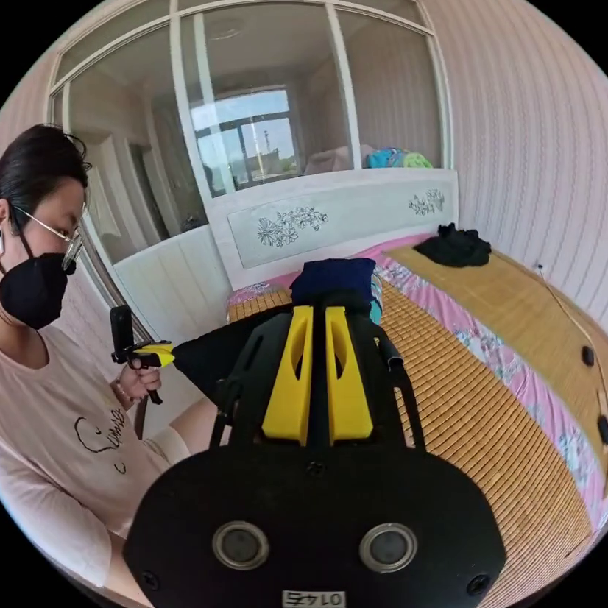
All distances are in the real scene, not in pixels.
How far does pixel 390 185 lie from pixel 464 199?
0.828 metres

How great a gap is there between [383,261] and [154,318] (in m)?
1.870

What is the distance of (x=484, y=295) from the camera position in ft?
3.220

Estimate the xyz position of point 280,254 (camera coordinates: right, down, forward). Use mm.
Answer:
(-165, -336, 1375)

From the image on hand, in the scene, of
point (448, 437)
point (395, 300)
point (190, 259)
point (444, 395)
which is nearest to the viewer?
point (448, 437)

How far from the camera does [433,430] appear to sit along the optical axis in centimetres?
55.8

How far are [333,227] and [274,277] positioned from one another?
544mm

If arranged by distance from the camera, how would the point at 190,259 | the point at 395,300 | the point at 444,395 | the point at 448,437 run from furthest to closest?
the point at 190,259, the point at 395,300, the point at 444,395, the point at 448,437

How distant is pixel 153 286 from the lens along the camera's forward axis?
134.5 cm

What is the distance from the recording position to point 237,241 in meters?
1.246

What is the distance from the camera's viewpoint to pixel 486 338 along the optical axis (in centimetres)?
77.1

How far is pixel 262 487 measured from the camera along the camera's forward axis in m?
0.040

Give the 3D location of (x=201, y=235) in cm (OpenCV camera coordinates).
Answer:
(-69.8, -45.8, 126.7)

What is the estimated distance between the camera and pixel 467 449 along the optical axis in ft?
1.519

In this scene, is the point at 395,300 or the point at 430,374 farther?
the point at 395,300

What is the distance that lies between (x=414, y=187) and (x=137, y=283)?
7.453ft

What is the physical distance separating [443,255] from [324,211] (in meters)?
0.930

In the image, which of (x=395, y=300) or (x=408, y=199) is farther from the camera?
(x=408, y=199)

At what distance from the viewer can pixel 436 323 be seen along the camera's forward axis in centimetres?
91.4

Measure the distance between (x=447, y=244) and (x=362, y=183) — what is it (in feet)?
2.658

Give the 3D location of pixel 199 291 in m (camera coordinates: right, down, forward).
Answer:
(-0.813, -0.097, 1.502)

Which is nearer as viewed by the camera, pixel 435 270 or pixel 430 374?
pixel 430 374

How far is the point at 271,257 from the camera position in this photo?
4.496 feet
